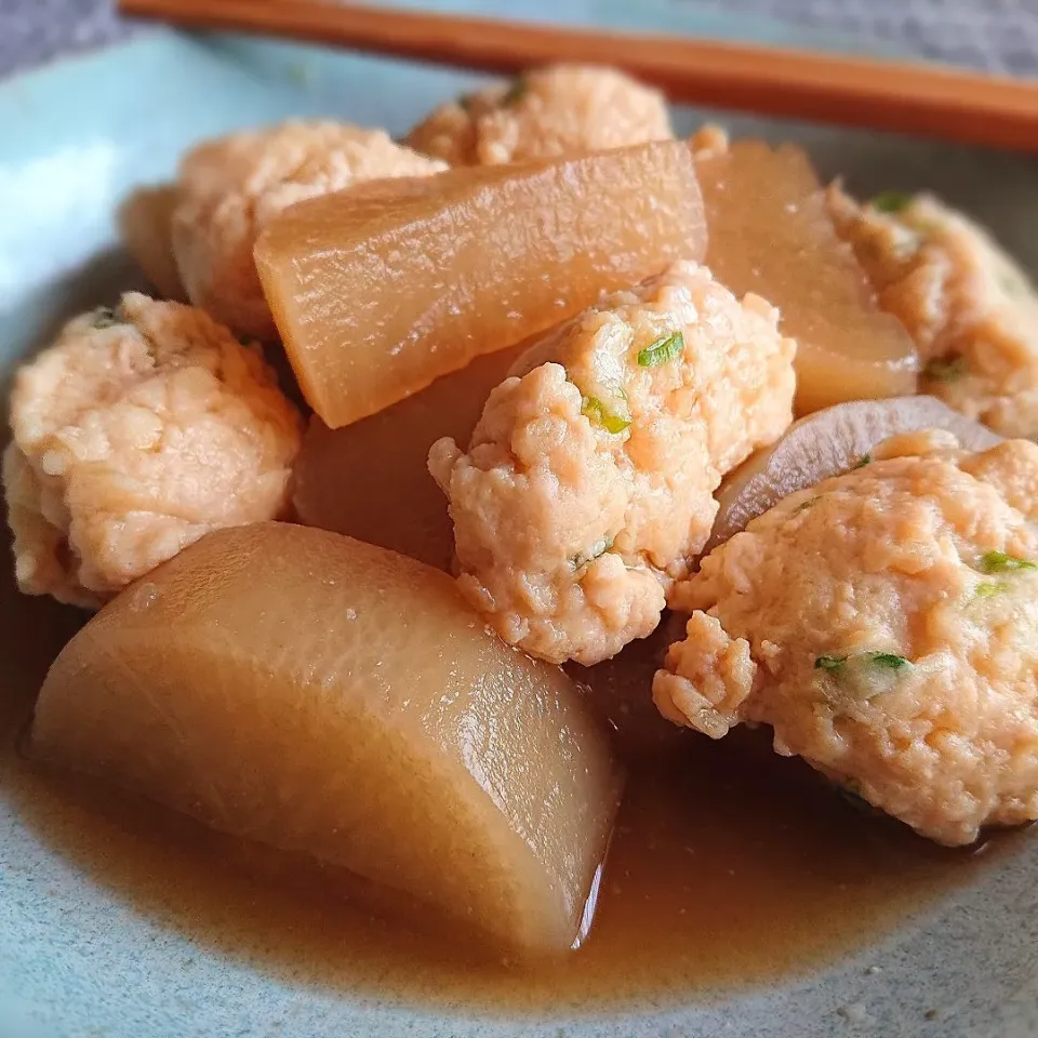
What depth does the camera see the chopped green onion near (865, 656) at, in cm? 14.2 cm.
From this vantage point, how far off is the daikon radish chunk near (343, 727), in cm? 14.1 cm from the camera.
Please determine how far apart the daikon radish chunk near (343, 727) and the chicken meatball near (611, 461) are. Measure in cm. My estimate is 3.5 cm.
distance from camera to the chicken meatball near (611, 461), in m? About 0.145 m from the camera.
